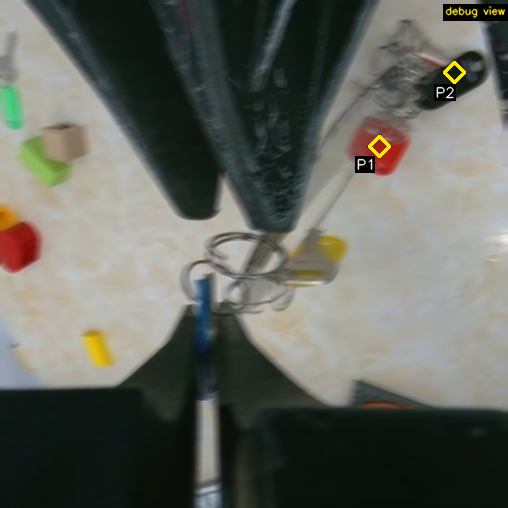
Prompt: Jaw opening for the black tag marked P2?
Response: Just about 0.02 meters.

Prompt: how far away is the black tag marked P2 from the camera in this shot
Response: That's 0.28 meters.

